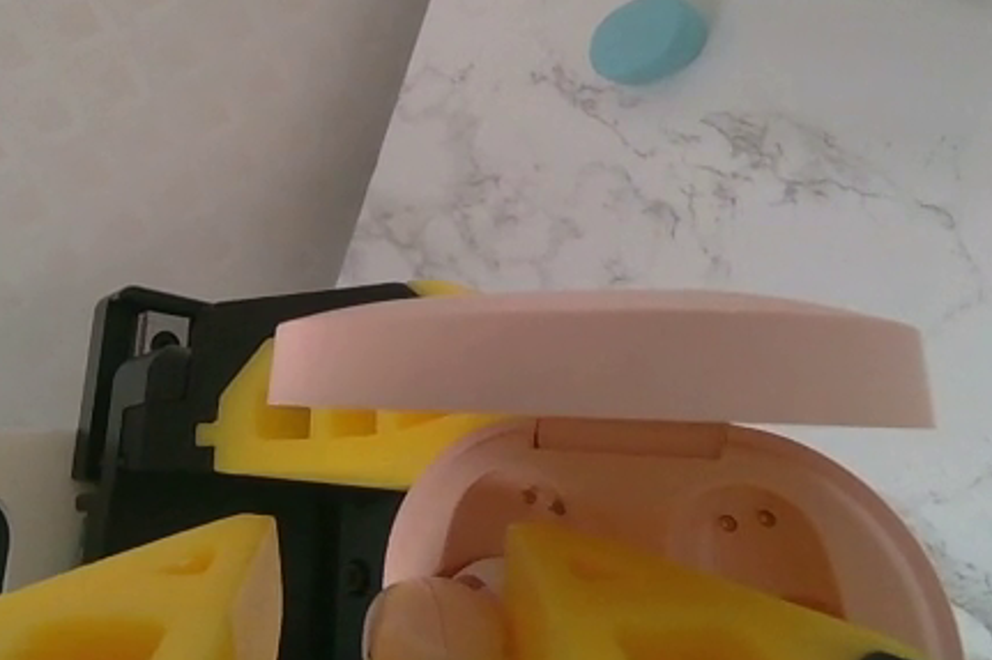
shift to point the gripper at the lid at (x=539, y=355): 0.009 m right, 0.036 m up
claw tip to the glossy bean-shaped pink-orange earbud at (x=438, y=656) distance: 0.014 m
